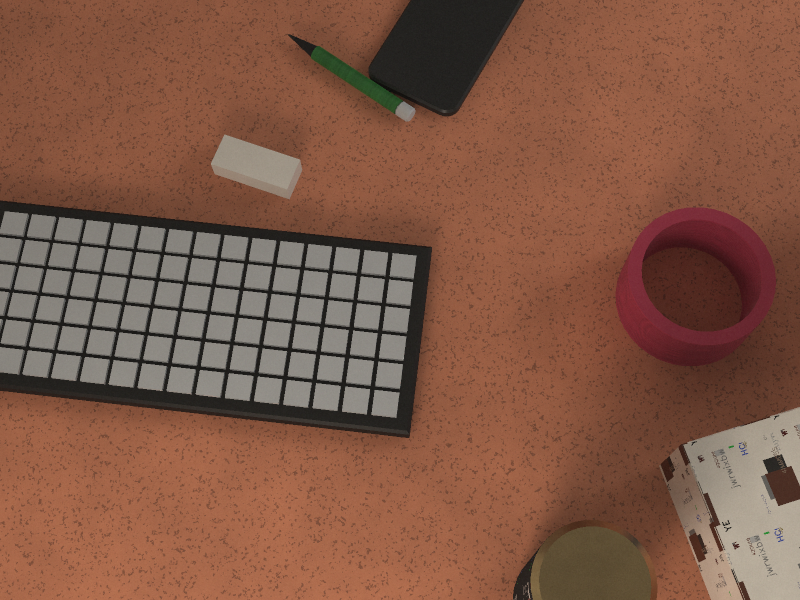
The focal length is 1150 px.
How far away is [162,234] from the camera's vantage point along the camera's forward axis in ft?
2.552

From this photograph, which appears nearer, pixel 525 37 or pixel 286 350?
pixel 286 350

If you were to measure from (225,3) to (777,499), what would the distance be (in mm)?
520

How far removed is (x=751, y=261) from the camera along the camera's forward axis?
74.5cm

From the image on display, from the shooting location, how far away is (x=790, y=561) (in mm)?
653

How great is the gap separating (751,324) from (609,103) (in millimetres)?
201

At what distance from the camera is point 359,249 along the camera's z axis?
0.776 metres

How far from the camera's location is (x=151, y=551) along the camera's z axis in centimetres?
72.5

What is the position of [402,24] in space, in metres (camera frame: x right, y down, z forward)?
(0.002, -0.201, 0.840)

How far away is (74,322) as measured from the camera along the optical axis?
2.486 ft

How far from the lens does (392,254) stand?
771 mm

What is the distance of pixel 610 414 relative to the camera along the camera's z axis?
0.751 metres

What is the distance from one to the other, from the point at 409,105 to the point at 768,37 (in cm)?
26.9

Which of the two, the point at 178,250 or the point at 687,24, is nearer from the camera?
the point at 178,250

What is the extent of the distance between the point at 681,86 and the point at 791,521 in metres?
0.328

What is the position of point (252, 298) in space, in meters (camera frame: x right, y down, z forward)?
(-0.097, -0.001, 0.762)
